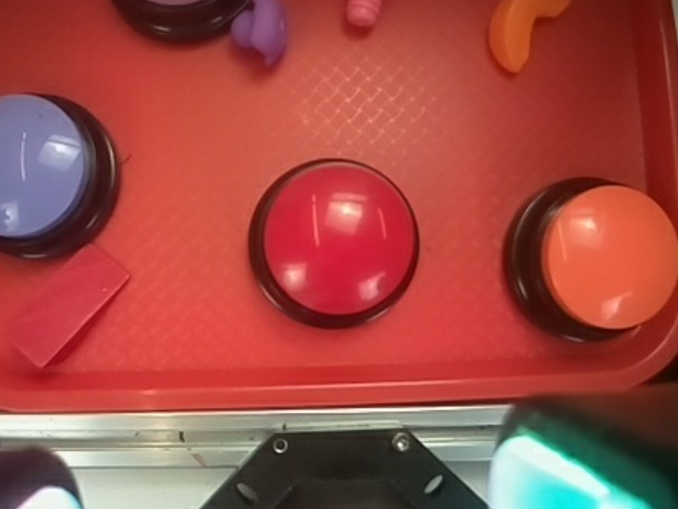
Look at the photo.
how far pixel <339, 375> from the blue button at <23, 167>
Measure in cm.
19.4
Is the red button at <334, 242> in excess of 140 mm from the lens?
Yes.
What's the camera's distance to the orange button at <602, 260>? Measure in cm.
27.4
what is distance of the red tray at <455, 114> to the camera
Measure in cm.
31.0
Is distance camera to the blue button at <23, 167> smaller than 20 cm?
No.
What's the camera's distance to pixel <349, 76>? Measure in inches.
12.1
